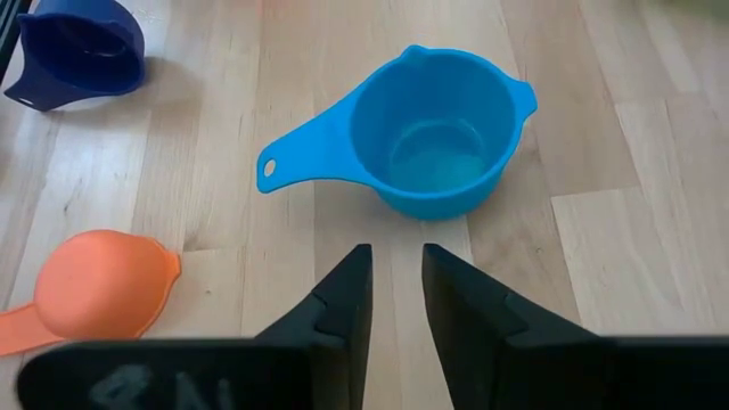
what depth is the light blue cup near <439, 131> at
(Unit: cm)
~23.2 centimetres.
what depth is the point at <621, 265> at
(Unit: cm)
~18.4 centimetres.
what depth is the point at <576, 243> at
(Unit: cm)
~19.3 centimetres.
what depth is the point at <186, 254> at
(Unit: cm)
~24.3 centimetres.
what depth is the point at <655, 101> at
(Unit: cm)
~21.1 centimetres.
what depth is the point at <120, 189> at
(Unit: cm)
~27.7 centimetres.
How far does the camera sit from the point at <311, 23>? (Unit: cm)
~29.6 centimetres.
Estimate the distance between the camera and the point at <73, 158>. (Unit: cm)
~30.0 centimetres.
